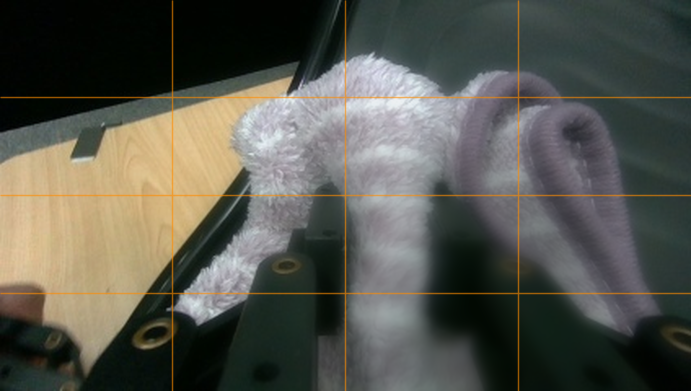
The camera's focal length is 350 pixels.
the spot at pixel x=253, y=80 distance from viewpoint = 128.8 centimeters
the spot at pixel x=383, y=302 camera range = 8.2 centimeters
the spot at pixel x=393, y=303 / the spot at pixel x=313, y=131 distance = 5.7 centimeters
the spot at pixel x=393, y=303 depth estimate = 8.2 centimeters
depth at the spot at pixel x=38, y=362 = 13.8 centimeters
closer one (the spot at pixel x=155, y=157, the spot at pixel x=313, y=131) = the spot at pixel x=313, y=131
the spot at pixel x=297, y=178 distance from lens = 11.3 centimeters
